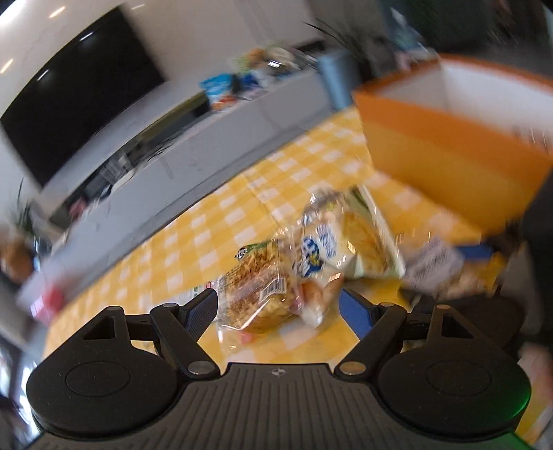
Question: Is pixel (266, 111) or is the orange box seen at (449, 149) the farther one from the camera?
Answer: Pixel (266, 111)

Question: Estimate, in the real 3D scene, the distance from pixel (101, 252) to the orange box seen at (449, 149).
Answer: 191.8 centimeters

Question: Can you tell how far pixel (316, 237) is from the camera?
Answer: 22.7 centimeters

Question: How much greater is the camera distance to pixel (100, 126) than to pixel (446, 75)?
Answer: 95.0 centimeters

